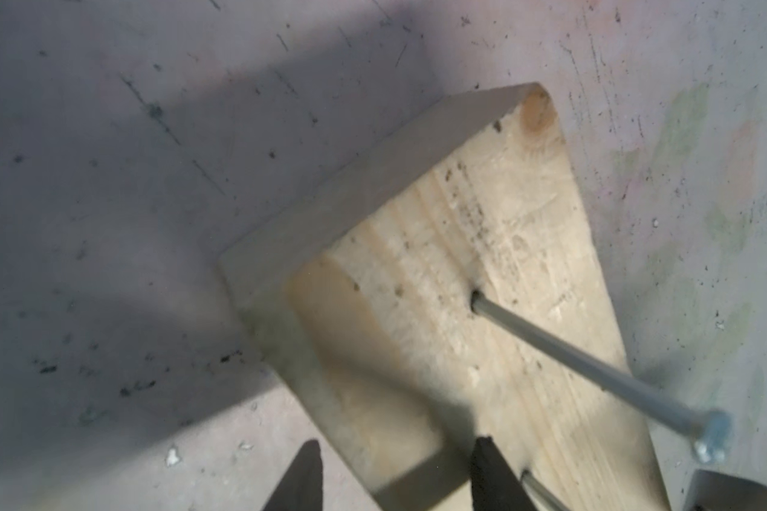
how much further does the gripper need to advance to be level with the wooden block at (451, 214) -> 1.1 cm
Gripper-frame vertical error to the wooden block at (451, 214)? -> 5.1 cm up
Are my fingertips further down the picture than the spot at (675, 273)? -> yes
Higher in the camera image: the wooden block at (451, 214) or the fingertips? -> the wooden block at (451, 214)
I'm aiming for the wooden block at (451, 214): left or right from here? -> right
